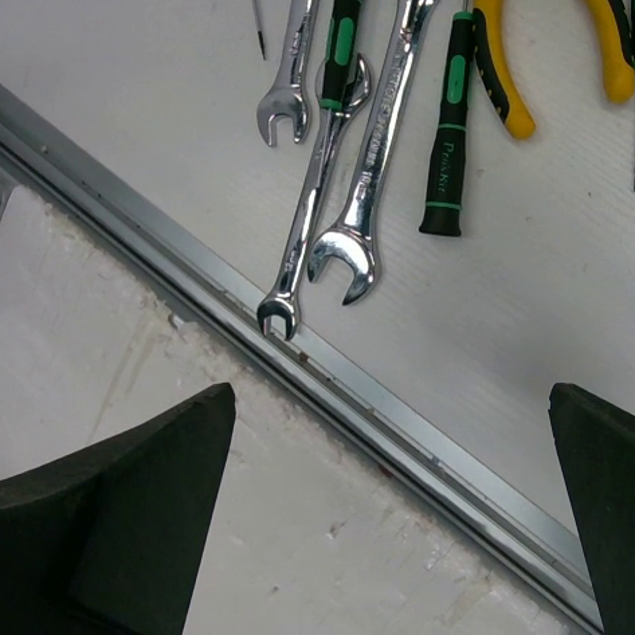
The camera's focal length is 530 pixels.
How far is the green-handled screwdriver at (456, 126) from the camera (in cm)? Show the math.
Real size ≈ 9.4 cm
Endpoints: (439, 235), (473, 21)
Size in pixels = √((473 − 439)² + (235 − 21)²) = 217 px
Depth = focal length × real size / size in pixels = 530 × 9.4 / 217 = 23.0 cm
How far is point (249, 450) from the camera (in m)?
0.30
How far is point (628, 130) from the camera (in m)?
0.22
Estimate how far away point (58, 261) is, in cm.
32.3
